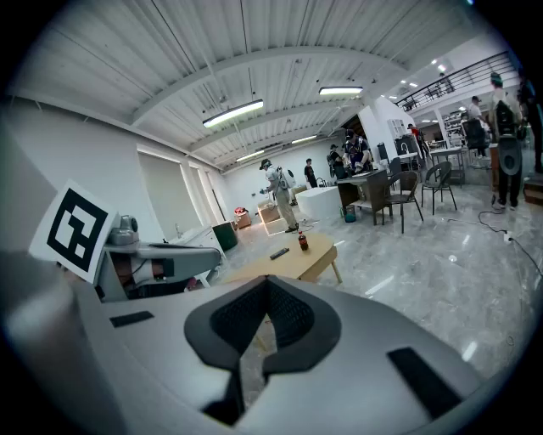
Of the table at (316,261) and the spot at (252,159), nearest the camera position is the table at (316,261).
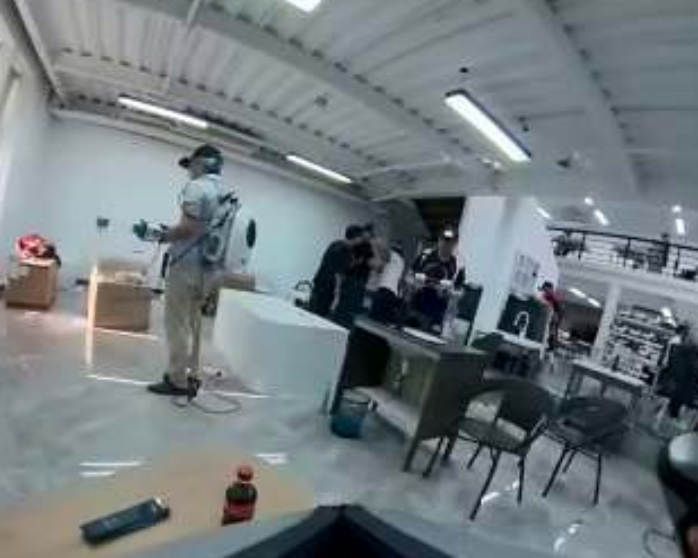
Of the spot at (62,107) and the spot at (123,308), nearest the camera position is the spot at (123,308).
